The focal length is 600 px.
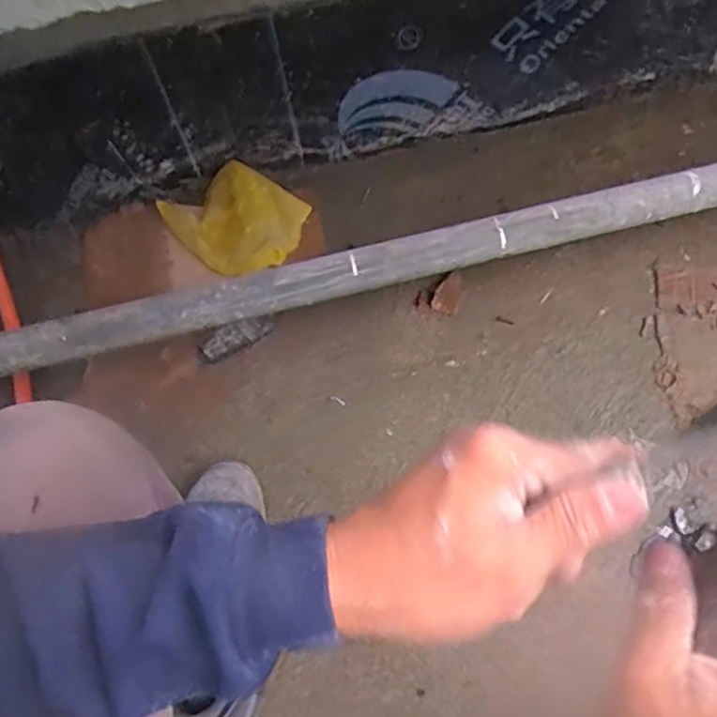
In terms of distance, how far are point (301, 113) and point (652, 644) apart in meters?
0.856

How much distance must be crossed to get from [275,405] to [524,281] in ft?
1.356

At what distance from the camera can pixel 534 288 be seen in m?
0.894

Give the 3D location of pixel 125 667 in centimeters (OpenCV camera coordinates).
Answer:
(-8.5, 11.3, 21.8)

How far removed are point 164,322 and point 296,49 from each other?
42.4 centimetres

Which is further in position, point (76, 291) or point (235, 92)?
point (76, 291)

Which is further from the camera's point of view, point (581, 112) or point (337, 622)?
point (581, 112)

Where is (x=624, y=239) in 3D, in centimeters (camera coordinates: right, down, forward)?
(41.4, -18.5, 93.3)

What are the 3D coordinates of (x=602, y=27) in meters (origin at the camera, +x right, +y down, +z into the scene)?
(0.358, -0.486, 0.880)

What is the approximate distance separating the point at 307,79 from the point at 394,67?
126mm

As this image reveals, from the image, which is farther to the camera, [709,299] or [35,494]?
[709,299]

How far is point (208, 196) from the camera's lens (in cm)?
96.2

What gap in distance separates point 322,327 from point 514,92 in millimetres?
486

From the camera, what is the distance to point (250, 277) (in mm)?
681

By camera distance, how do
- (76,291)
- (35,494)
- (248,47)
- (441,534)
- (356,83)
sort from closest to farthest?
(441,534) → (35,494) → (248,47) → (356,83) → (76,291)

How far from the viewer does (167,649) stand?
8.61 inches

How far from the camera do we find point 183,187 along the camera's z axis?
0.958 meters

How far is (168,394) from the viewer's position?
853 mm

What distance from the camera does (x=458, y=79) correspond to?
2.965 feet

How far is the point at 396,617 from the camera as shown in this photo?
0.213 meters

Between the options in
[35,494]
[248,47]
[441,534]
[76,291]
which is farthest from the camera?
[76,291]

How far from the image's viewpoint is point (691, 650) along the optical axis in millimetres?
236

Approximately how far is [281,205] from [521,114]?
0.421 meters
